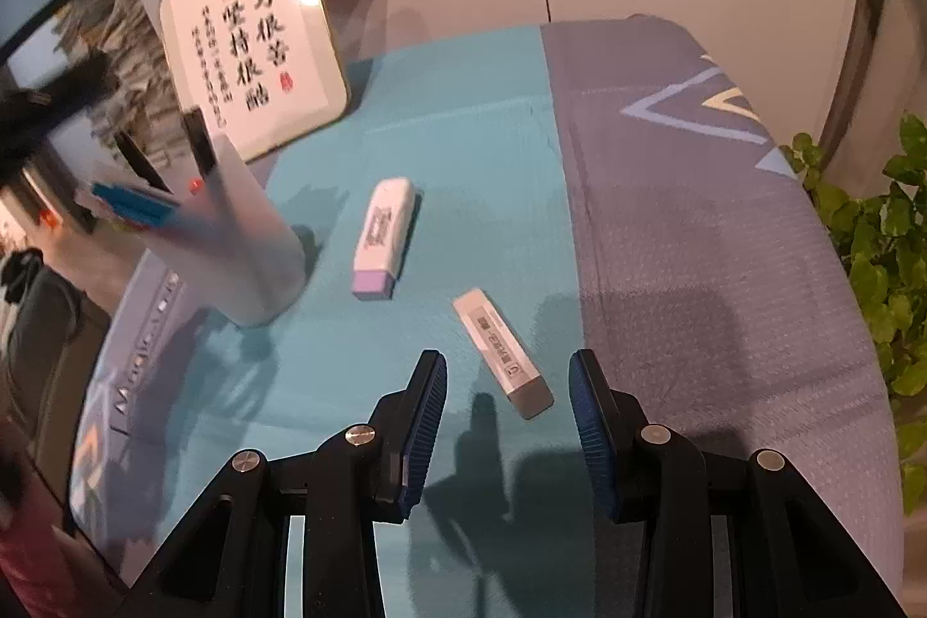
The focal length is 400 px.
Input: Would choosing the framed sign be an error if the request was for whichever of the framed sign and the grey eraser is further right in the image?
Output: yes
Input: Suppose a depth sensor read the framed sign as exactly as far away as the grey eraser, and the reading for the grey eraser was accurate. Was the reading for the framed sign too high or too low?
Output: too low
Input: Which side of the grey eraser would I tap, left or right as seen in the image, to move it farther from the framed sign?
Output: left
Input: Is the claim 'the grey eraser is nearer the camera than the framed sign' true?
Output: yes
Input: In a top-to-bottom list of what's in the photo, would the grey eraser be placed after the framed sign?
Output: yes
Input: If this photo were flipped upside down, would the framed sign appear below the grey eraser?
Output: yes
